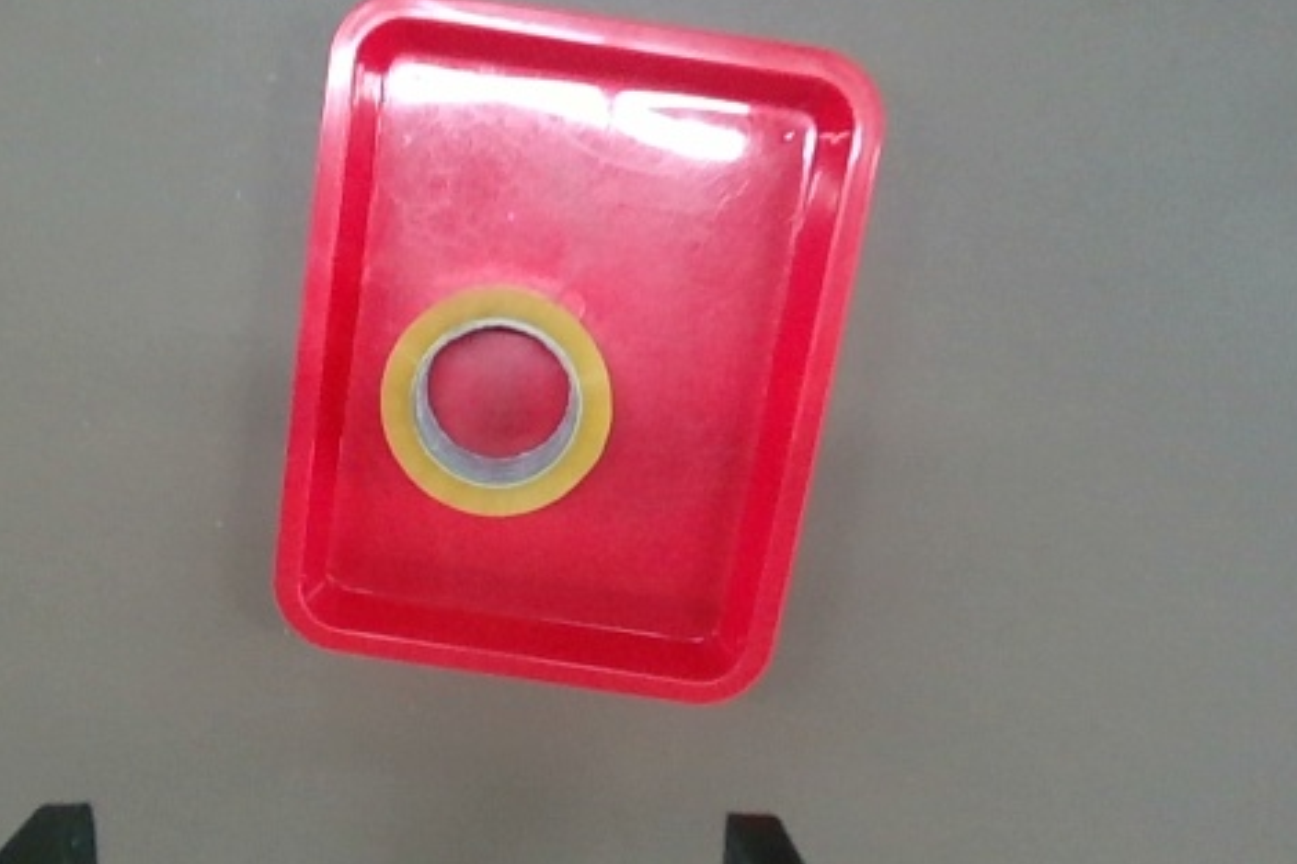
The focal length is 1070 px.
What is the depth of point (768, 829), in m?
0.138
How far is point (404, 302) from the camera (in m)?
0.556
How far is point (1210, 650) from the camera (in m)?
0.580
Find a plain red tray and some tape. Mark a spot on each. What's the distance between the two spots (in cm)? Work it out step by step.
Plain red tray: at (360, 332), depth ≈ 56.0 cm
Tape: at (495, 398), depth ≈ 56.6 cm
Gap in the image plane ≈ 7.9 cm
Depth gap = 56.6 - 56.0 = 0.6 cm
Straight-line distance = sqrt(gap in the image plane^2 + depth gap^2) = sqrt(7.9^2 + 0.6^2) = 7.9 cm
